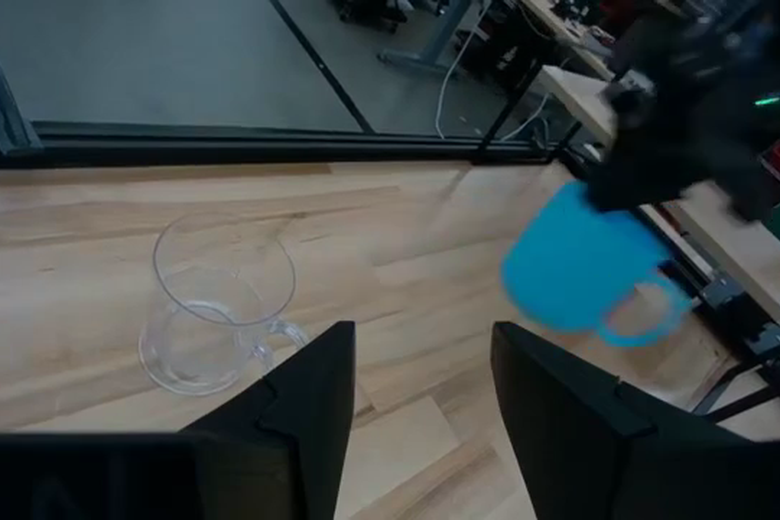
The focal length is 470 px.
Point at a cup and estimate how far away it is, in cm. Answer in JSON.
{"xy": [221, 259], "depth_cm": 34.5}
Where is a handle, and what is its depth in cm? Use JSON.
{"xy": [679, 304], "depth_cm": 66.6}
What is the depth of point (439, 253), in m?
0.473
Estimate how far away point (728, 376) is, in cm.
59.7
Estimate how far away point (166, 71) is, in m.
1.810
